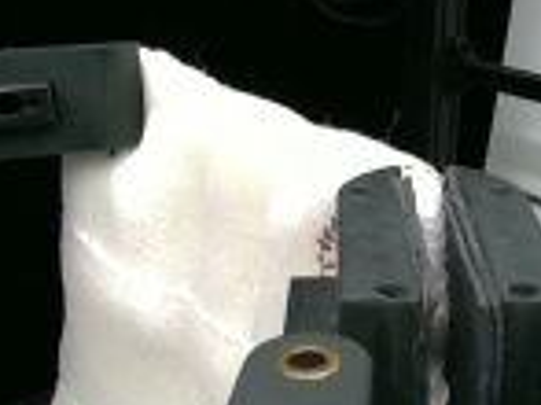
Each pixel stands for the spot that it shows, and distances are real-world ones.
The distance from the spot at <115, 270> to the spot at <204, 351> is 2.9 centimeters.
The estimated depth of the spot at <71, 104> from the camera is 18.2 centimeters.
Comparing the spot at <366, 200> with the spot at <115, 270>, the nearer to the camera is the spot at <366, 200>.
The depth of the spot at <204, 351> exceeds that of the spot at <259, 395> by 11.4 centimeters.
